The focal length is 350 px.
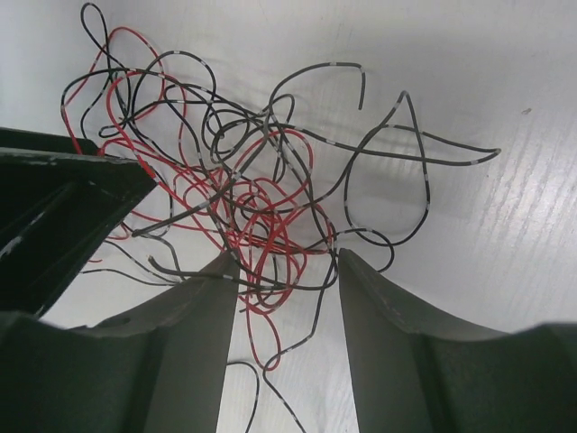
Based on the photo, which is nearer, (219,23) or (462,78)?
(462,78)

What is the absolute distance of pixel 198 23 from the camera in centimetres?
19.5

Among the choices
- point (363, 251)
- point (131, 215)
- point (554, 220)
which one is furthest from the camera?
point (131, 215)

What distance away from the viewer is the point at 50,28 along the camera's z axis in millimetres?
242

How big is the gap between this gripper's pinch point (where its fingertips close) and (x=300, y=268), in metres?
0.048

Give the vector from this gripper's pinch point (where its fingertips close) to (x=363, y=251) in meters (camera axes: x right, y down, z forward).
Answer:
(0.039, -0.002, 0.030)

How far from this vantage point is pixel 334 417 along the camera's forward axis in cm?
20.5

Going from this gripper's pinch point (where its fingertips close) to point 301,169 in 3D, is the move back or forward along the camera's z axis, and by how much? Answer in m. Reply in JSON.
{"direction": "forward", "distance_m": 0.036}

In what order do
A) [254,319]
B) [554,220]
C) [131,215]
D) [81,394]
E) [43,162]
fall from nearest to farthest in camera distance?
1. [81,394]
2. [43,162]
3. [554,220]
4. [254,319]
5. [131,215]

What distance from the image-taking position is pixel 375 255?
0.583 feet

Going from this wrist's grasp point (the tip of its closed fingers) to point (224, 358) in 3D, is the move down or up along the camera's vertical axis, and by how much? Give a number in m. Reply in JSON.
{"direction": "down", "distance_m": 0.029}

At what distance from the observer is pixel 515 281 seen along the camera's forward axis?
0.505ft

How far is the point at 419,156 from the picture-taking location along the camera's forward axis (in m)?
0.161

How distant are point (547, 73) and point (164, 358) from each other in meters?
0.167

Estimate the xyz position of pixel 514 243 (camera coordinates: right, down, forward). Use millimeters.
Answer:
(98, 10, 152)

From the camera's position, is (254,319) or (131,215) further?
(131,215)

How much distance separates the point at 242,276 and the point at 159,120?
0.109 m

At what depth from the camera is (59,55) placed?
0.799ft

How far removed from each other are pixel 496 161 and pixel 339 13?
0.323 feet

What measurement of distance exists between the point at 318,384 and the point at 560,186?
157 millimetres

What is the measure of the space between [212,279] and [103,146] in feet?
0.585

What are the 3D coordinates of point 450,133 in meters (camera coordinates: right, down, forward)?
(0.071, -0.039, 0.154)

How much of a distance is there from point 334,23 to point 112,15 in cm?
14.7

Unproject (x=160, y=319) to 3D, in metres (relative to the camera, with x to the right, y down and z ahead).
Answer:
(-0.028, 0.022, 0.077)

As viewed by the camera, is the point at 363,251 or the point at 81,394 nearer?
the point at 81,394

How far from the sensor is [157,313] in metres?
0.082

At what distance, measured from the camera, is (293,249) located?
19.5 cm
